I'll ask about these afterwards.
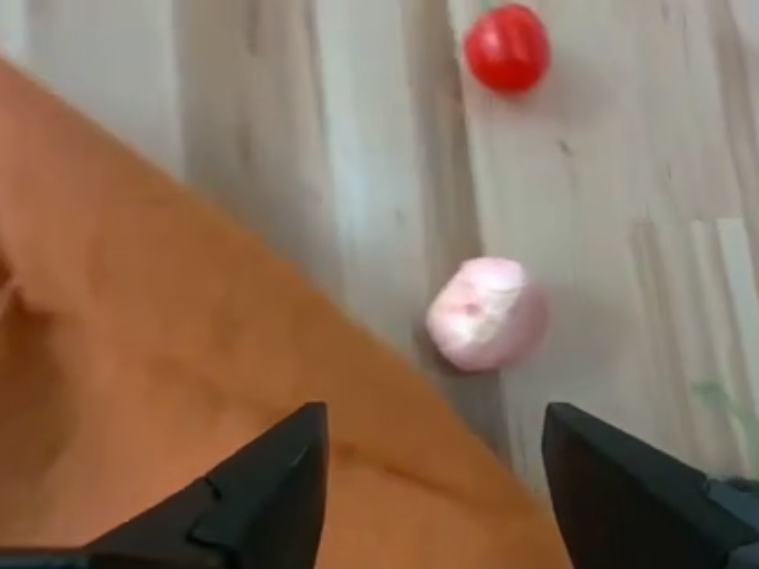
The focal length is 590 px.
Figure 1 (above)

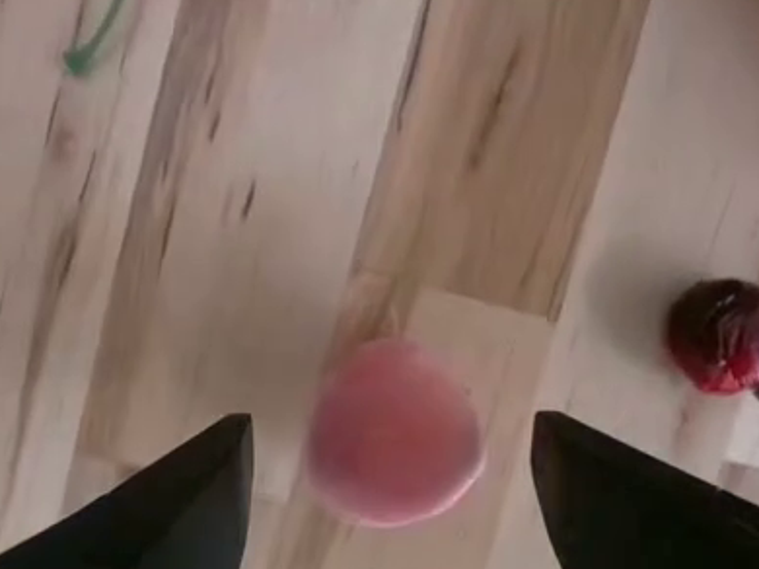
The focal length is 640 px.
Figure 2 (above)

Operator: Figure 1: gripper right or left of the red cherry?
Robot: Left.
